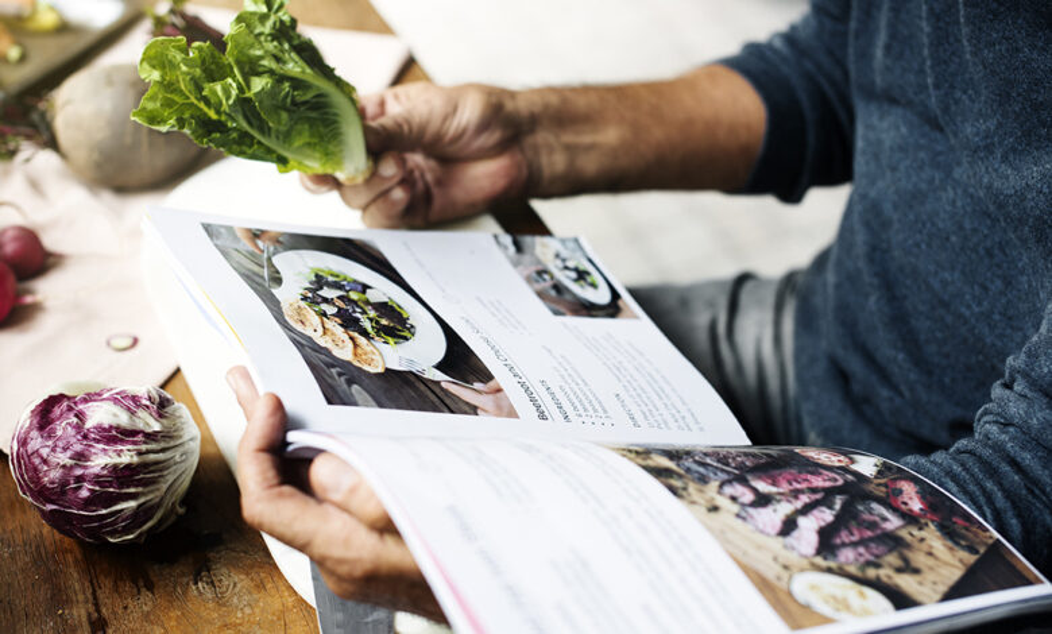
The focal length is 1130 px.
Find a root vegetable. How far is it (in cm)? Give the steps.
Pixel: (115, 131)
Edge pixels: (61, 85), (170, 178)
Size in pixels = sqrt((170 - 61)^2 + (178 - 85)^2) = 143 px
Physical size: about 8.5 cm
Depth = focal length * physical size / size in pixels = 1130 * 8.5 / 143 = 67.2 cm
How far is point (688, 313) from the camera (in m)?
0.775
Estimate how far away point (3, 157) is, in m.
0.691
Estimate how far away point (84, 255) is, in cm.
64.4
